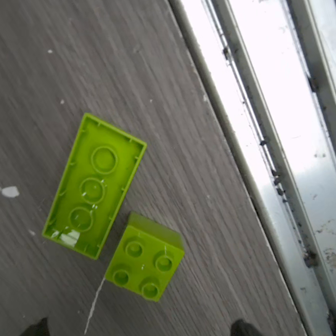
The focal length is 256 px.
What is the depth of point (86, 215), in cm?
13.6
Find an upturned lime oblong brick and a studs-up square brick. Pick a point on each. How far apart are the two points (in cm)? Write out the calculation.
Upturned lime oblong brick: at (94, 186), depth ~ 13.1 cm
Studs-up square brick: at (144, 256), depth ~ 12.8 cm
Offset in the image plane ~ 4.2 cm
Depth offset = 13.1 - 12.8 = 0.3 cm
Total distance = sqrt(offset in the image plane**2 + depth offset**2) = sqrt(4.2**2 + 0.3**2) = 4.2 cm
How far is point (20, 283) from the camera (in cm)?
16.0
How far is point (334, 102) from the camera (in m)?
0.12
